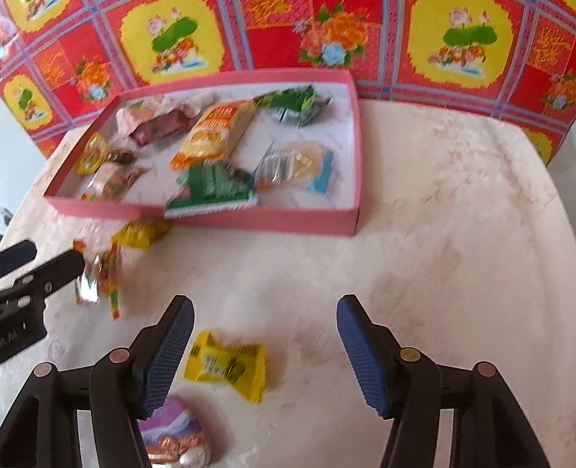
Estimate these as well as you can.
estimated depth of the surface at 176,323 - 9 centimeters
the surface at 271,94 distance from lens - 22 centimeters
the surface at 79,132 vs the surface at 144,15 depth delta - 11 centimeters
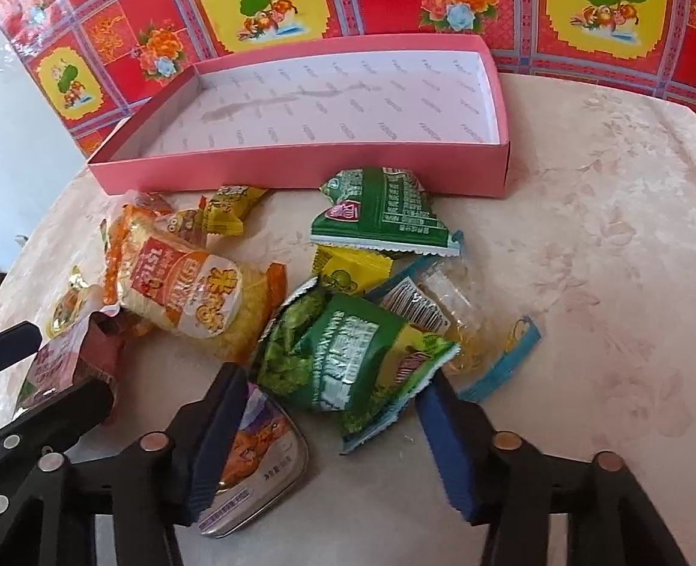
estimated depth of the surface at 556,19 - 20 centimeters
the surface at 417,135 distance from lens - 21 centimeters
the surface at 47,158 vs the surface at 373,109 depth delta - 21 centimeters
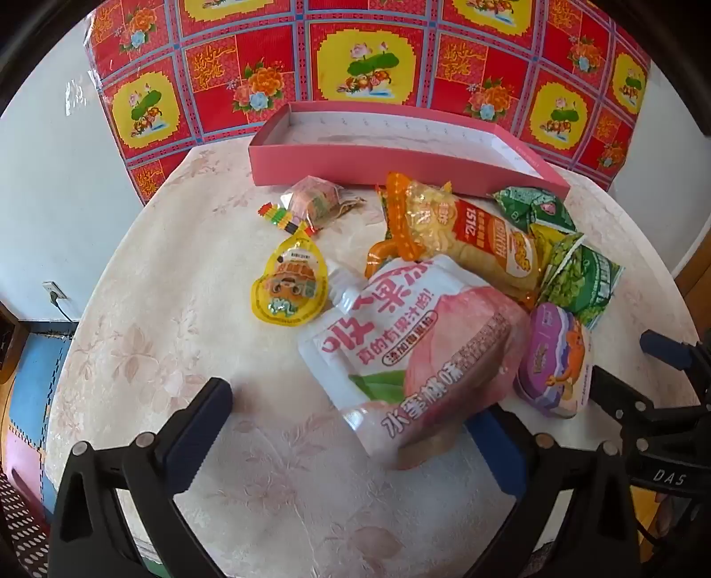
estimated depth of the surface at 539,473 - 5 centimeters
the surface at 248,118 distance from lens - 27 centimeters
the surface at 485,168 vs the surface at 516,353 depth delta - 8 centimeters
